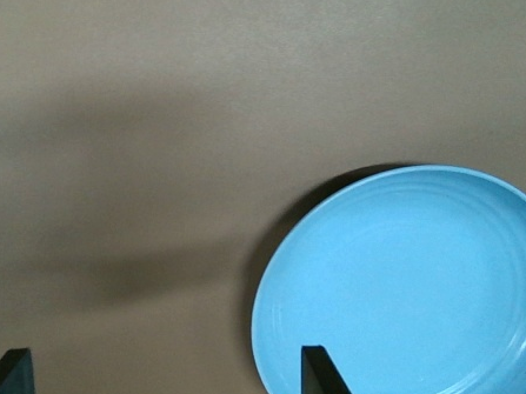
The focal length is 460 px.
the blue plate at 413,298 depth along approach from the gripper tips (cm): 13
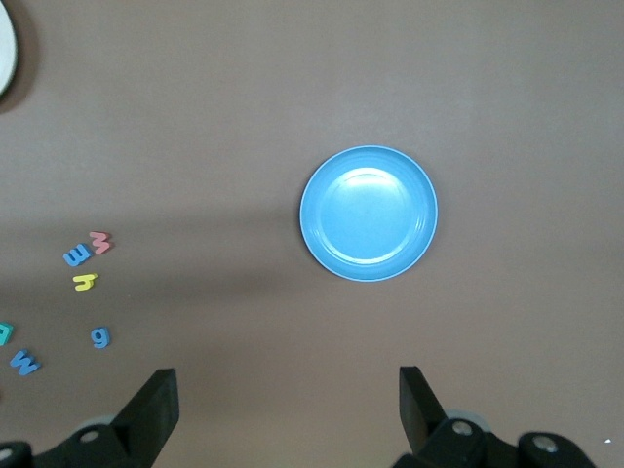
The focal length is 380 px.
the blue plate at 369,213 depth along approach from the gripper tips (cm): 40
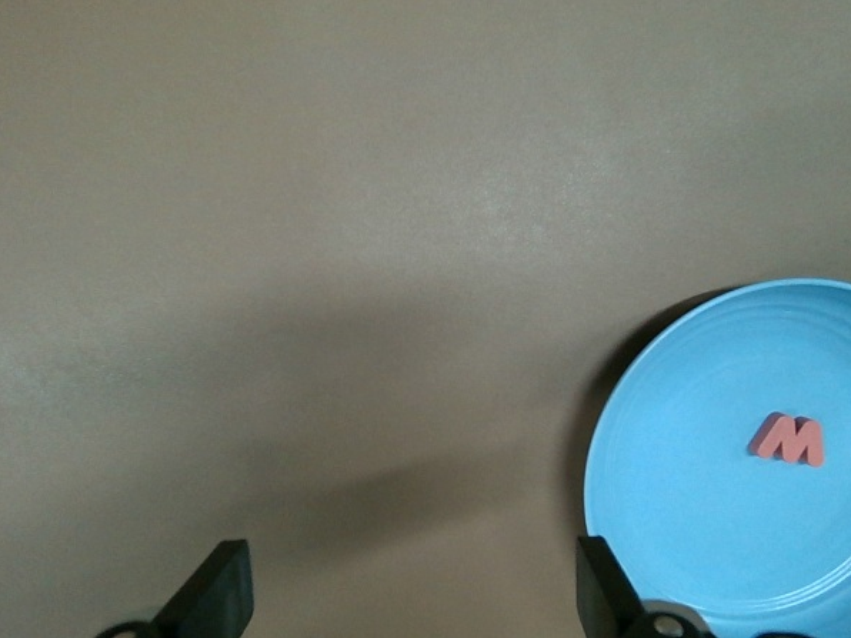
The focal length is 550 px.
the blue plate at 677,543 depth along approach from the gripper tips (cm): 12
